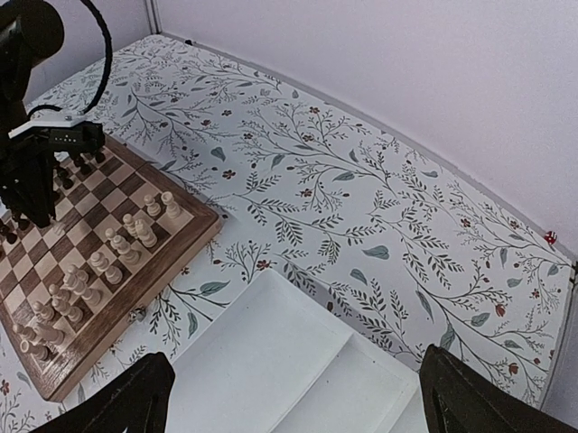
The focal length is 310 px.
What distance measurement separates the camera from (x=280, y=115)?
1.593ft

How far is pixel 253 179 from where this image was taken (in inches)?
15.86

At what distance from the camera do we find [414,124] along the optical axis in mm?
464

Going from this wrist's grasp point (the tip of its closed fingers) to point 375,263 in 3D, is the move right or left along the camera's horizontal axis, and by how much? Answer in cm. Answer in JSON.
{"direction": "right", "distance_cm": 9.4}

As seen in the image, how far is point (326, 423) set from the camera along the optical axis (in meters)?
0.23

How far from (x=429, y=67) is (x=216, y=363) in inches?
18.22

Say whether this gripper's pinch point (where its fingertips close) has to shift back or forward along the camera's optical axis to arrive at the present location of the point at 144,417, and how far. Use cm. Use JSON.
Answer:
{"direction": "back", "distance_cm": 1.7}

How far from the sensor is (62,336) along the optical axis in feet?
0.79

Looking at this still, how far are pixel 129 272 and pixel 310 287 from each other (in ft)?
0.63

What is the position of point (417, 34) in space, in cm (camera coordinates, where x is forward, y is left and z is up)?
(35.9, -18.0, 25.4)

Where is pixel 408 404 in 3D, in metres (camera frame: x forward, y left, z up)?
(0.242, -0.114, -0.183)

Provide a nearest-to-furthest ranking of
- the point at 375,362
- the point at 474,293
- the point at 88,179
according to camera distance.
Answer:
the point at 375,362
the point at 474,293
the point at 88,179

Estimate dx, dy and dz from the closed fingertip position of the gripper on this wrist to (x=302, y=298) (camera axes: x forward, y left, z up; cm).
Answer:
(19.2, -1.1, -2.7)

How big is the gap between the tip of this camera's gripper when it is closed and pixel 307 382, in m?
0.20

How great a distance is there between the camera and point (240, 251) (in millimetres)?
340

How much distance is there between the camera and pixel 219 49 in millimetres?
659

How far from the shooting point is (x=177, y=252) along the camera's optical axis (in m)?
0.31

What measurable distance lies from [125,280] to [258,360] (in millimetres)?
159

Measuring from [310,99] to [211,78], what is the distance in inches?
8.12

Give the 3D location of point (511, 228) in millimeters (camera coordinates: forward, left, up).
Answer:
(367, -320, -21)

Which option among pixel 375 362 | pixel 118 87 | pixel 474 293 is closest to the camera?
pixel 375 362

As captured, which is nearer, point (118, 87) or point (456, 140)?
point (456, 140)

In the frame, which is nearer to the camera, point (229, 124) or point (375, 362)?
point (375, 362)

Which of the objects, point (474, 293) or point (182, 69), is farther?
point (182, 69)

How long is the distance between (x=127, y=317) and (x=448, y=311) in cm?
34.2

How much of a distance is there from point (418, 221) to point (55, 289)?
429 millimetres

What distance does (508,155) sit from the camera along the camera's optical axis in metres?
0.37
